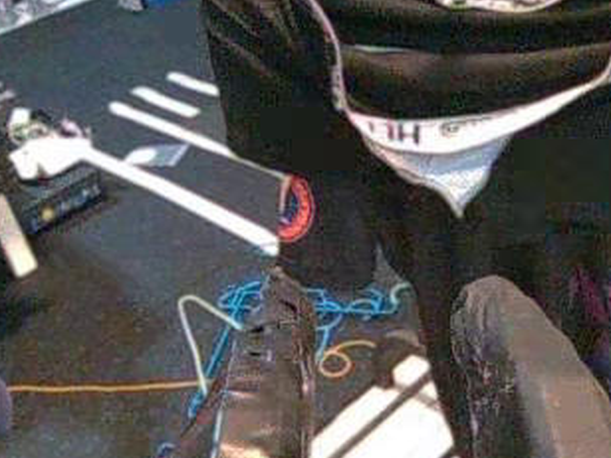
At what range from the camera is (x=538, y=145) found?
0.529 metres

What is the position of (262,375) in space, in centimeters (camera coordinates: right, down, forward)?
(-0.4, 1.5, 8.1)

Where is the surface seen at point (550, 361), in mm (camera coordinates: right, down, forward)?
(24, 13, 80)

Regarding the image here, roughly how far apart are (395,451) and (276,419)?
105.2 centimetres

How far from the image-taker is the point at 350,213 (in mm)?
632

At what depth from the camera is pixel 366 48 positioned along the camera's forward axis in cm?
52.9

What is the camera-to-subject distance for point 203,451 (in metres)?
0.072

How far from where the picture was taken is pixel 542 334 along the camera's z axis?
0.282 ft

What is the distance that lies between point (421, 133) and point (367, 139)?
0.038 m

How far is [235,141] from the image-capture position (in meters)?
0.619

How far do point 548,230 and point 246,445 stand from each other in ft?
1.787

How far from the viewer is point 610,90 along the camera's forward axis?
495 mm

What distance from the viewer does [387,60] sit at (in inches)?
20.34

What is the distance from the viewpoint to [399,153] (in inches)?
21.32

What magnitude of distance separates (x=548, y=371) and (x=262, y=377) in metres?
0.028

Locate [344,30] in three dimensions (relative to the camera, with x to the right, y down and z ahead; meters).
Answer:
(0.025, -0.130, 0.528)

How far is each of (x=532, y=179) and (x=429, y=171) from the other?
70 mm
